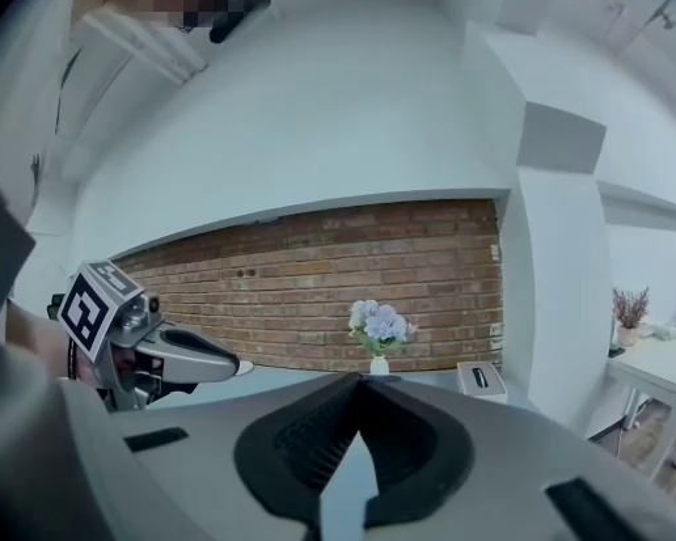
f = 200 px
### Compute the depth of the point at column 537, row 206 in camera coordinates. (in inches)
approximately 16.6 in

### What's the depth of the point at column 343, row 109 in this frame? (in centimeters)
approximately 64.7 cm

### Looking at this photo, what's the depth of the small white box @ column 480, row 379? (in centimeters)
approximately 44.4 cm

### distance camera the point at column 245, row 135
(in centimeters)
approximately 76.0 cm

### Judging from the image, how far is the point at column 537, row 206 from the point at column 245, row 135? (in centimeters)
approximately 115.6 cm

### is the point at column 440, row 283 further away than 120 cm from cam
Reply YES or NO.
NO

